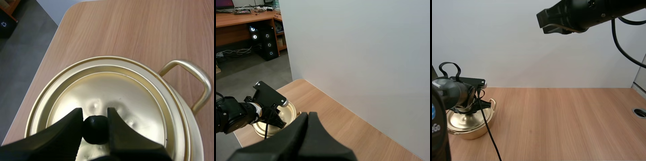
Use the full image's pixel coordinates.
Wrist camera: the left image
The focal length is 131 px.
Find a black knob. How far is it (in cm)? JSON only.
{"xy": [96, 130], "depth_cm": 11.5}
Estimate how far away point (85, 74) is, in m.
0.163
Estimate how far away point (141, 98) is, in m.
0.142
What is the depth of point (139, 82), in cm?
14.6
